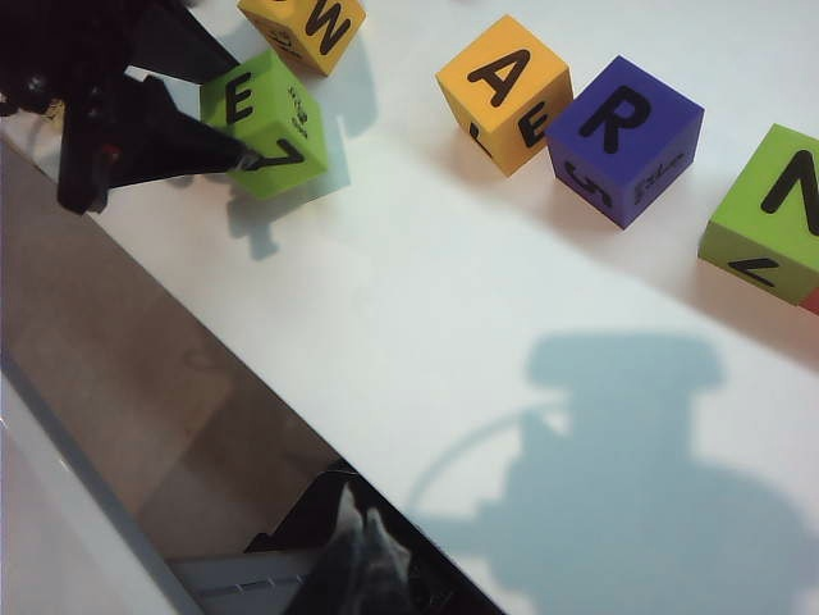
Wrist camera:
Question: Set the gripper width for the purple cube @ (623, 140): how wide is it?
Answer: 66 millimetres.

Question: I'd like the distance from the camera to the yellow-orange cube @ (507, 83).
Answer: 297 millimetres.

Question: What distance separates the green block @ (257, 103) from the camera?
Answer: 312 millimetres.

